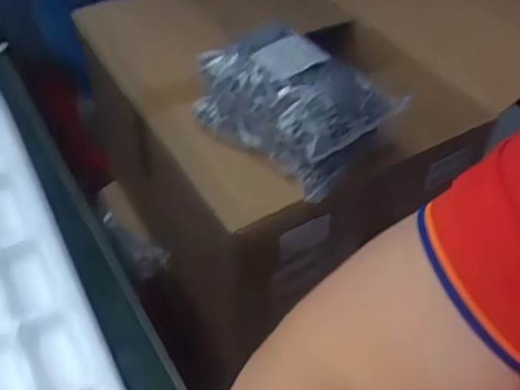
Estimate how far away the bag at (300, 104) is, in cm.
63.8
